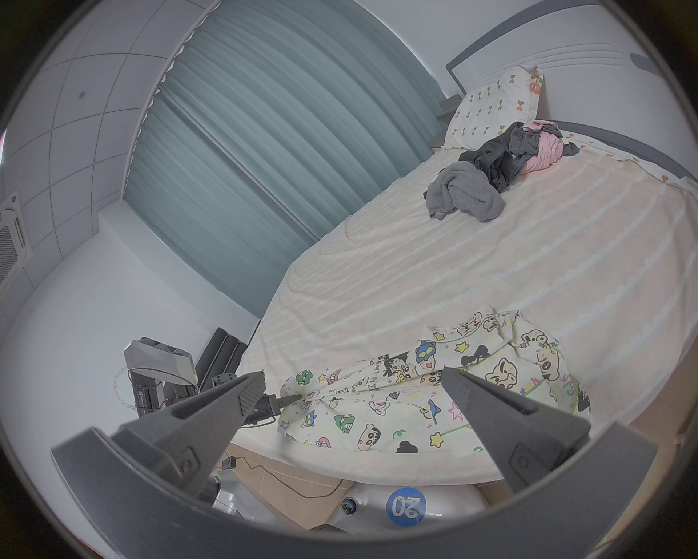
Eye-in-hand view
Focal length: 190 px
For pixel 180,291 versus pixel 304,208, the deeper object is pixel 180,291.
In this image, the depth of pixel 235,351 is roughly 7 feet.
The z-distance from the camera to pixel 371,206 is 4 feet.
The camera sees pixel 210,307 at a depth of 7 feet.
The distance of pixel 304,208 from pixel 210,307 is about 6 feet.
The camera is separated from pixel 279,199 by 5 feet.
The depth of pixel 294,157 is 5 feet.
